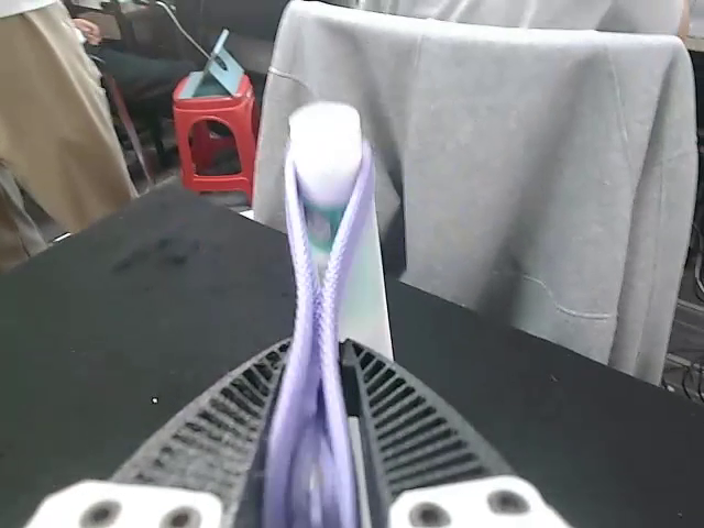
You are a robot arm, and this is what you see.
**How far into the scene is point 453,167, counting from the camera?**
23.7 in.

**How far into the scene is the grey cloth seen at 495,143, counting from the camera?**
22.3 in.

**How far into the scene is point 198,509, counting from the camera?**
2.9 in.

